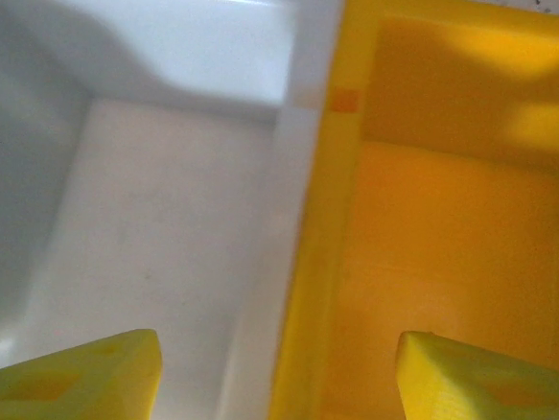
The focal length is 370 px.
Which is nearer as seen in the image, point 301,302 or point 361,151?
point 301,302

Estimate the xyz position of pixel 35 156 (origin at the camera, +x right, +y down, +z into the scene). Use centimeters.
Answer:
(-10.2, -2.2, 15.3)

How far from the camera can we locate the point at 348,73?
0.094 m

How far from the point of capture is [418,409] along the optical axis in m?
0.080

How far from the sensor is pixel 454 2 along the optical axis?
9.8 centimetres

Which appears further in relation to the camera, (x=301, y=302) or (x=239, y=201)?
(x=239, y=201)

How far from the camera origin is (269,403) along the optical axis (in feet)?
0.262

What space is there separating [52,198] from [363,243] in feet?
0.469

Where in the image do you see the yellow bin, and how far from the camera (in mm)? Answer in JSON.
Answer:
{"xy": [445, 232], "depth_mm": 163}

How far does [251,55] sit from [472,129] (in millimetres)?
88

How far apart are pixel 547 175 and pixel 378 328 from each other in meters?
0.101

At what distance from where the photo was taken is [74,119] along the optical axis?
0.172m

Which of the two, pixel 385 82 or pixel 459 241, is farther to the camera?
pixel 459 241

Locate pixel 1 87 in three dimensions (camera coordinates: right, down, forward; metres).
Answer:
(-0.097, -0.043, 0.128)

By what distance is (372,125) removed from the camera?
0.158 metres

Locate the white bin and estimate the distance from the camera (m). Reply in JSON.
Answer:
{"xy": [157, 203], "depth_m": 0.170}

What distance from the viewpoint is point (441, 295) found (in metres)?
0.158

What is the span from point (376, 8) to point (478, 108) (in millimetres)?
57

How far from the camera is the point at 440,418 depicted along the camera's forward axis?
2.75 inches
